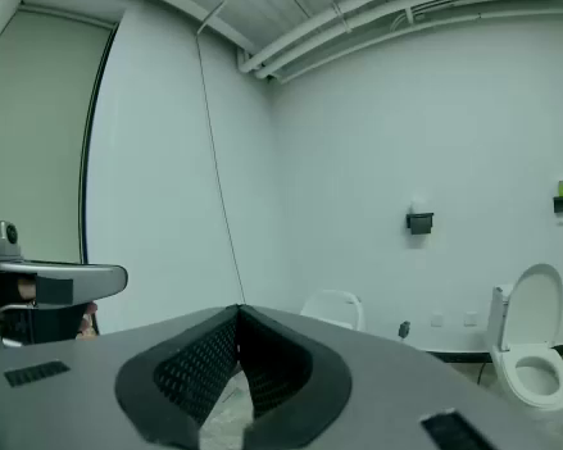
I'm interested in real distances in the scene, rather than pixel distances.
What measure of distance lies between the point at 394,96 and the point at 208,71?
1.41 metres

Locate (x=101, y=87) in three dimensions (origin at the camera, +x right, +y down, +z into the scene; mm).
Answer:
(-843, -676, 557)

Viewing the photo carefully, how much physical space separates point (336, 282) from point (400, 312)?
0.56 meters

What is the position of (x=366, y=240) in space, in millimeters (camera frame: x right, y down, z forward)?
(654, 121, 1491)

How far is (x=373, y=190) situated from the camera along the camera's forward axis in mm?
1425

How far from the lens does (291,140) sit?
173.4 cm

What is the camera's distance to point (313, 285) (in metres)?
1.76

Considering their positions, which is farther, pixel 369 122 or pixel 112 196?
pixel 369 122

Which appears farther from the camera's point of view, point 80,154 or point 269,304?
point 269,304

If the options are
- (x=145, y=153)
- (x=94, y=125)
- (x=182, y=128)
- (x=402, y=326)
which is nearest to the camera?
(x=94, y=125)

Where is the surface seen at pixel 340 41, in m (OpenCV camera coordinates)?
(0.600, -1.576, 1.308)

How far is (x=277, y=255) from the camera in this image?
173.2 centimetres

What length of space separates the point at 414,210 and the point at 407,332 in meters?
0.81

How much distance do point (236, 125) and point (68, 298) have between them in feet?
5.04

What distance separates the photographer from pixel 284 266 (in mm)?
1820

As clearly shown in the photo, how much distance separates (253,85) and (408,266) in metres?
1.99

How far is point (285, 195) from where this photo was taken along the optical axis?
1839 millimetres

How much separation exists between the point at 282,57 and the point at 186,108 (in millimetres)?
985

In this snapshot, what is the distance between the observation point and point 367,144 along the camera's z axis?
4.595 ft

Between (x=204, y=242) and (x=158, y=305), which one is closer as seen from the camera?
(x=158, y=305)

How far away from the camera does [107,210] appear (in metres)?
0.64

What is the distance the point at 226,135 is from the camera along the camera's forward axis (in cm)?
126.5

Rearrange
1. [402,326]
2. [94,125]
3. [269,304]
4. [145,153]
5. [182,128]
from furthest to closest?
[269,304] → [402,326] → [182,128] → [145,153] → [94,125]
